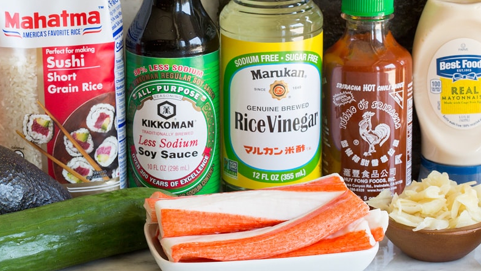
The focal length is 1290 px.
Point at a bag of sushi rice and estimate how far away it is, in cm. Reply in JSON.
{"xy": [55, 43], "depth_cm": 81.6}
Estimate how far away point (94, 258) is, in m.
0.77
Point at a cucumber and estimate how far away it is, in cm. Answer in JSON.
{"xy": [35, 240], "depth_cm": 74.7}
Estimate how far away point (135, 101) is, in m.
0.83
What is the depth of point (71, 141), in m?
0.83
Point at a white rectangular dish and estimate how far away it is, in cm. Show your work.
Position in the image: (259, 270)
Edges: (156, 263), (365, 268)
Apparent span = √((365 - 156)² + (268 - 263)²) = 209 px
Actual span ≈ 11.8 cm
Depth = focal length · actual span / apparent span = 1290 · 11.8 / 209 = 72.8 cm
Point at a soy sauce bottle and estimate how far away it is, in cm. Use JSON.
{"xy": [171, 62], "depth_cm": 80.8}
